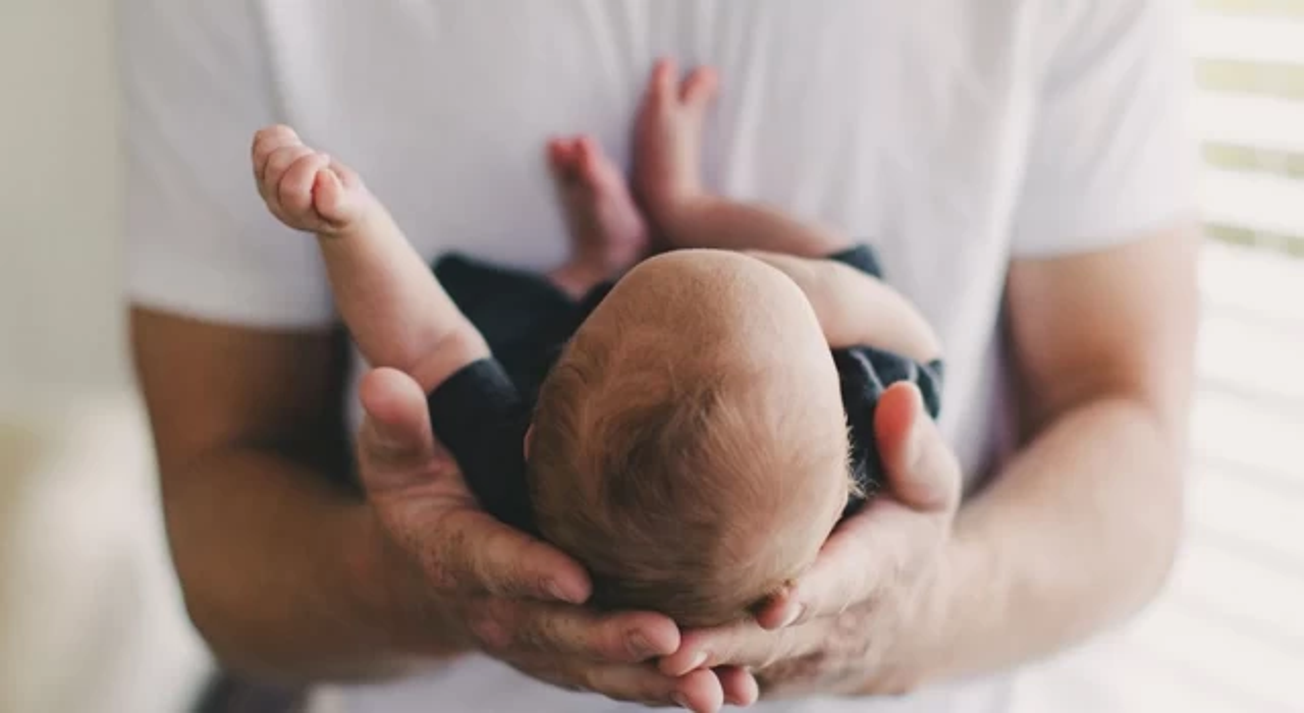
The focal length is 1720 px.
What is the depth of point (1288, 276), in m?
0.840
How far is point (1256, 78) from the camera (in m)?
0.824
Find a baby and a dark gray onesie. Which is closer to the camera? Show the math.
Baby: at (638, 361), depth ~ 54.1 cm
Dark gray onesie: at (538, 343), depth ~ 67.4 cm
Depths: 54.1 < 67.4
Closer to the camera: baby
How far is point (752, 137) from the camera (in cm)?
69.6
